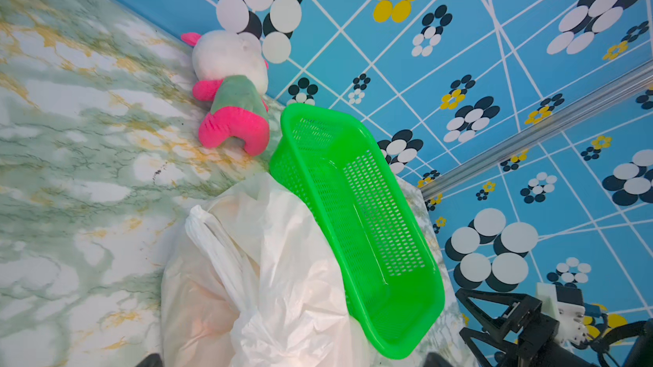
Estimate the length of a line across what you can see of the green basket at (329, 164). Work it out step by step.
True size: about 37.1 cm
Edge pixels: (292, 104), (424, 335)
Size in pixels = sqrt((424 - 292)^2 + (335 - 104)^2) = 266 px
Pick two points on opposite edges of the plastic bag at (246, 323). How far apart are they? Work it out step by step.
True size: about 17.9 cm
Edge pixels: (162, 328), (351, 317)
Size in pixels = sqrt((351 - 162)^2 + (328 - 317)^2) = 189 px
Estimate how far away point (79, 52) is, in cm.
32.6
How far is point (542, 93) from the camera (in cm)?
62.0
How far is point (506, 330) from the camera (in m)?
0.31
